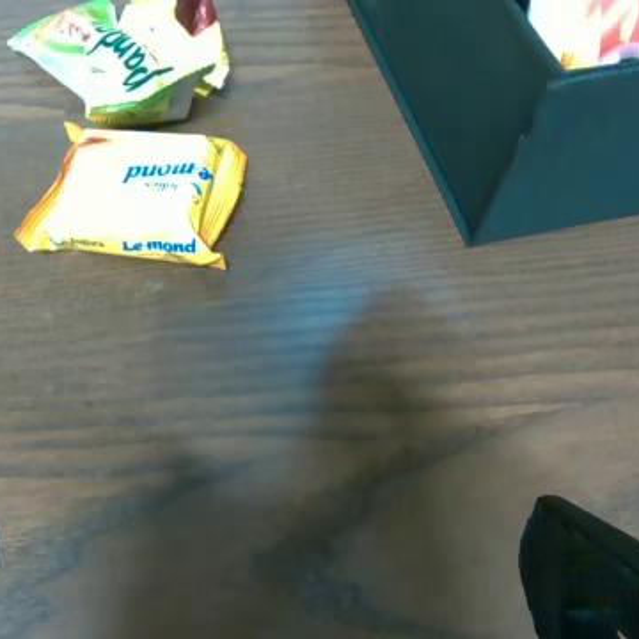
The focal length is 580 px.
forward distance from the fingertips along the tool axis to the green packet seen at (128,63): 0.190 m
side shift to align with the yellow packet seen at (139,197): left 0.042 m
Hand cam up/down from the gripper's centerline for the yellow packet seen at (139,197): up
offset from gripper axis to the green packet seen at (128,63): left 0.051 m, up 0.063 m
